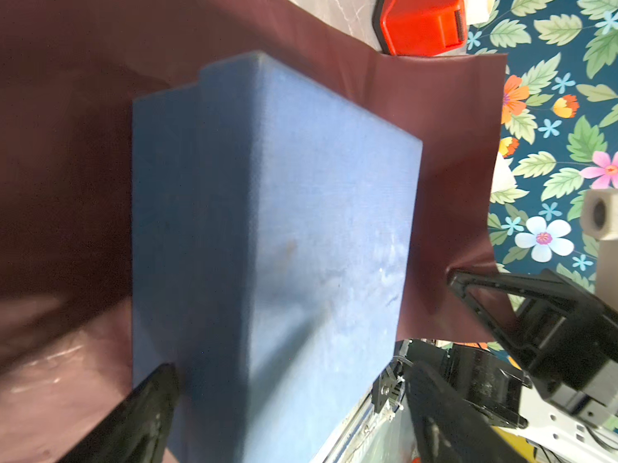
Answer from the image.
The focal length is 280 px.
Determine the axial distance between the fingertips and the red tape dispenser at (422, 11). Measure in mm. That'd be 212 millimeters.
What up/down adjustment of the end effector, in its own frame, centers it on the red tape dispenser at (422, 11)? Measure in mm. You'd move 128 millimeters up.
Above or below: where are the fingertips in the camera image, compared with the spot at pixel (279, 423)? The fingertips appear above the spot at pixel (279, 423) in the camera image.
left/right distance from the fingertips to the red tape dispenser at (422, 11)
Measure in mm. About 105 millimeters to the right, I think.
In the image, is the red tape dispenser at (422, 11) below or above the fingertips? The red tape dispenser at (422, 11) appears above the fingertips in the image.
